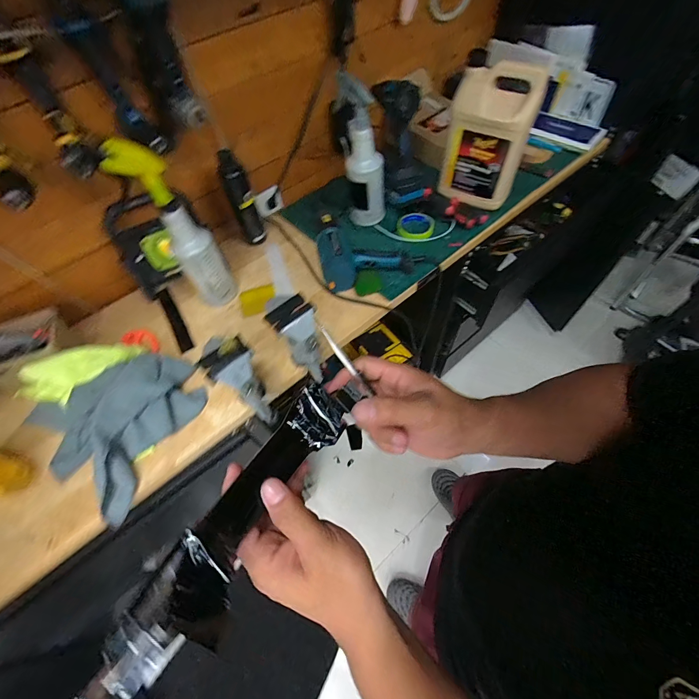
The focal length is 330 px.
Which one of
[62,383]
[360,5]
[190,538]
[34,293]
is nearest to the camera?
[190,538]

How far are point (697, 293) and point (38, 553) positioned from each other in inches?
75.40

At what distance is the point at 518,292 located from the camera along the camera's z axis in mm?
1442

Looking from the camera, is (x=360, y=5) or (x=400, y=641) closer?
(x=400, y=641)

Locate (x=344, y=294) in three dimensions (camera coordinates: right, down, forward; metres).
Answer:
(-0.011, -0.124, 0.751)

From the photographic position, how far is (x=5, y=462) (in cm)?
55.4

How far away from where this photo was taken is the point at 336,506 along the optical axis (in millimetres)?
1247

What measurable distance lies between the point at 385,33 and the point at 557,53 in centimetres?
48.6

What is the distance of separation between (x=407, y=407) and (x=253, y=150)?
2.864ft

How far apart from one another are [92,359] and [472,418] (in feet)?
2.204

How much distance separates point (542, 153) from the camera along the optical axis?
92.5 centimetres

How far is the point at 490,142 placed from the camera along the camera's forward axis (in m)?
0.731

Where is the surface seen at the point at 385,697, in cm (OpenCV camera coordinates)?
(2.5, 23.6, 22.6)

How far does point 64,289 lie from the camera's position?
2.436 feet

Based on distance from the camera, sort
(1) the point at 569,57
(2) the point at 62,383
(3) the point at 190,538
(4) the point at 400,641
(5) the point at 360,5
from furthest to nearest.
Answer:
(1) the point at 569,57 > (5) the point at 360,5 > (2) the point at 62,383 > (4) the point at 400,641 > (3) the point at 190,538

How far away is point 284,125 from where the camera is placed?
846 mm

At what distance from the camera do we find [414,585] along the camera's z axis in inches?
43.08

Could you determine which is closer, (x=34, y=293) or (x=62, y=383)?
(x=62, y=383)

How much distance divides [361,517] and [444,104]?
140.7 centimetres

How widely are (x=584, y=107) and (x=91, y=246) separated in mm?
1337

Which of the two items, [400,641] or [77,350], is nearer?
[400,641]

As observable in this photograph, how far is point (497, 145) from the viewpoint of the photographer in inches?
28.76

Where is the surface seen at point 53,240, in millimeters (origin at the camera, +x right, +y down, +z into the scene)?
(-591, -217, 665)
